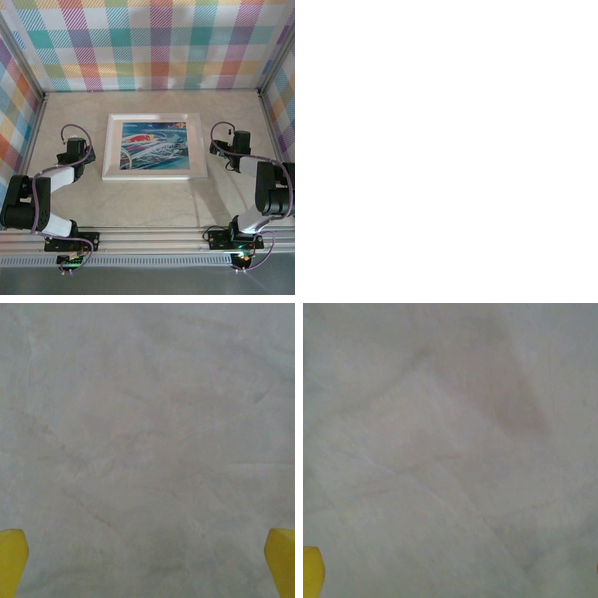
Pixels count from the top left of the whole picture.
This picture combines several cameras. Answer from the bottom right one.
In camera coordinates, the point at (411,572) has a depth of 0.123 metres.
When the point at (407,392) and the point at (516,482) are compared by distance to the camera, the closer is the point at (516,482).
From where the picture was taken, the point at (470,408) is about 0.147 metres away.
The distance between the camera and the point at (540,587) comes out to 0.112 metres.
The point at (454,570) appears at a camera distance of 0.121 metres.
